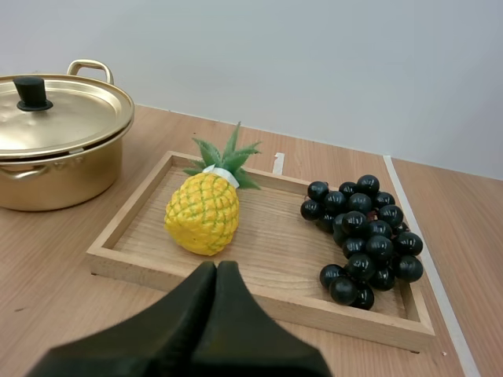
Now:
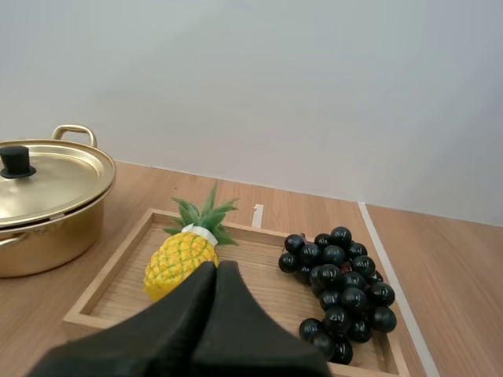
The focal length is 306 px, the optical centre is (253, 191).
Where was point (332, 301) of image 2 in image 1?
[356, 248]
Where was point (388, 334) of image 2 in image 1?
[411, 283]
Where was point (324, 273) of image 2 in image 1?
[349, 220]
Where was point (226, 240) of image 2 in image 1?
[248, 184]
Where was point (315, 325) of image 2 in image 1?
[337, 271]
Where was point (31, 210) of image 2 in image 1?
[49, 143]
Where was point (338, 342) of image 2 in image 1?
[360, 288]
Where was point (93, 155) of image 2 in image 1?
[111, 92]
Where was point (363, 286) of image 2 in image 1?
[389, 235]
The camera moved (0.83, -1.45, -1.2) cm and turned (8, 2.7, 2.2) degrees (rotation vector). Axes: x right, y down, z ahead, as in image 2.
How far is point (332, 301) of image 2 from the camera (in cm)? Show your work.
In image 1: (356, 248)
Lens distortion: small
Without the rotation = (356, 248) rotated by (-8, -2.7, -2.2) degrees = (346, 289)
Parallax in x = 346 - 332 = 14 px
Pixels from centre = 346 - 253 = 93 px
Depth = (focal length · move right - pixels from centre · move ahead) / parallax = (306 · 0.83 - 93 · (-1.2)) / 14 = (253.98 - (-111.6)) / 14 = 365.58 / 14 = 26.1 cm
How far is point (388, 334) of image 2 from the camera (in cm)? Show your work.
In image 1: (411, 283)
Lens distortion: small
Without the rotation = (411, 283) rotated by (-8, -2.7, -2.2) degrees = (405, 323)
Parallax in x = 405 - 388 = 17 px
Pixels from centre = 405 - 253 = 152 px
Depth = (focal length · move right - pixels from centre · move ahead) / parallax = (306 · 0.83 - 152 · (-1.2)) / 17 = (253.98 - (-182.4)) / 17 = 436.38 / 17 = 25.7 cm
